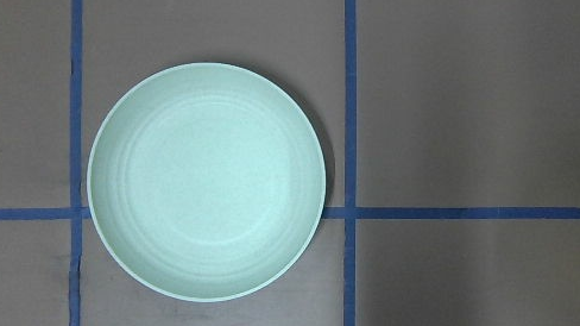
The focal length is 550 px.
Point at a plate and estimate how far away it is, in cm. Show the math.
Position in the image: (206, 183)
Edges: (87, 182), (325, 182)
Apparent size = 325 - 87 = 238 px
Real size: about 20.1 cm
Distance = focal length * real size / apparent size = 550 * 20.1 / 238 = 46.4 cm
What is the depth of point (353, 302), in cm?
48.7
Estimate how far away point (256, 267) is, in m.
0.477
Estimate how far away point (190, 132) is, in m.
0.487
